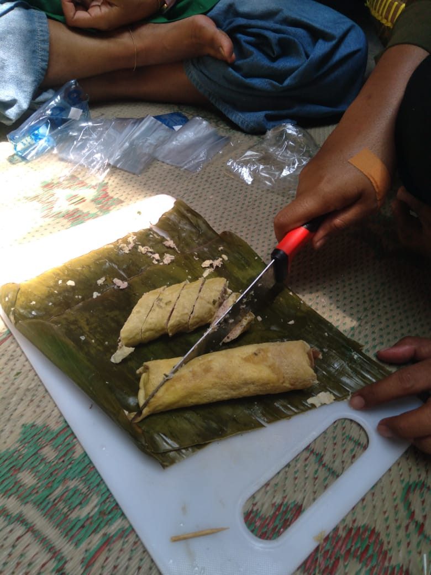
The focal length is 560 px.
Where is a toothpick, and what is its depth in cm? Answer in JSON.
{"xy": [197, 533], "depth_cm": 43.8}
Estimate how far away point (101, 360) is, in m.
0.509
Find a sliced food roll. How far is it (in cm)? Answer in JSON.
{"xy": [228, 374], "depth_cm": 48.7}
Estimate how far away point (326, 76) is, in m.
0.773
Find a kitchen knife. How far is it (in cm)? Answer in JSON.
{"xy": [246, 298], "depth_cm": 54.0}
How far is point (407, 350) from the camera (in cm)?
52.6
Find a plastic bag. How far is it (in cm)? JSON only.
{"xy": [276, 157], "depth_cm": 77.3}
